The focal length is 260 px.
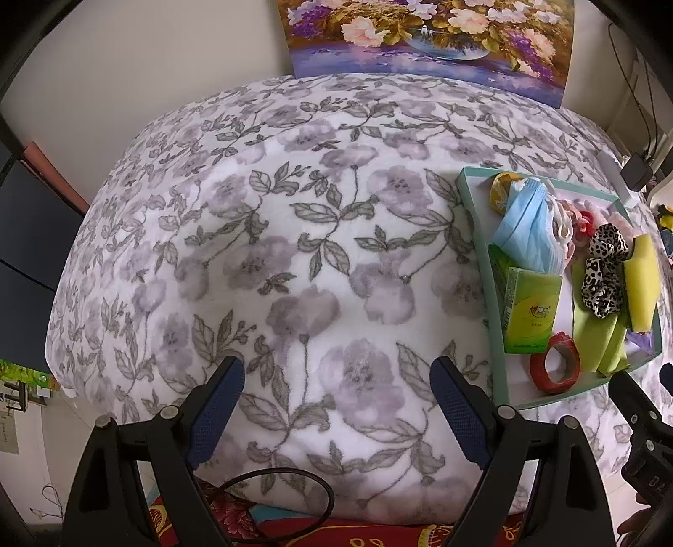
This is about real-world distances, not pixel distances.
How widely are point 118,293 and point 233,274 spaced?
205mm

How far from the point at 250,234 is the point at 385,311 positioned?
16.1cm

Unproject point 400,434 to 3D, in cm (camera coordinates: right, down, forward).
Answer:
(5.1, 11.5, 17.5)

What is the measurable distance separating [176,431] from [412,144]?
34.8cm

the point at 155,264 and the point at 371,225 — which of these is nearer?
the point at 371,225

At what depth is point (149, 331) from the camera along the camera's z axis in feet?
0.792

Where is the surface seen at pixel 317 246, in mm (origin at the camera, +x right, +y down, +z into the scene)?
(-17, -40, 245)

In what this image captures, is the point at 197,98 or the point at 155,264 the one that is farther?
the point at 197,98

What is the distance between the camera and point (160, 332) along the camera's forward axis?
23.9 cm

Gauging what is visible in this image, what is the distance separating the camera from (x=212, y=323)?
0.766 feet

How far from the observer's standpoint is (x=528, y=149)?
0.847ft

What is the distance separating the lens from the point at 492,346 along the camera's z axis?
7.17 inches

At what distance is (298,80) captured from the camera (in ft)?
1.308

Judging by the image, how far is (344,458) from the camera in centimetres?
17.4

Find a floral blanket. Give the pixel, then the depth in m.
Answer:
[295,236], 0.253 m

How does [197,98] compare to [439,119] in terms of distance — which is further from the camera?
[197,98]

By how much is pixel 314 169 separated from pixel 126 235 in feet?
1.037

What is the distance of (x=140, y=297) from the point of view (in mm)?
260
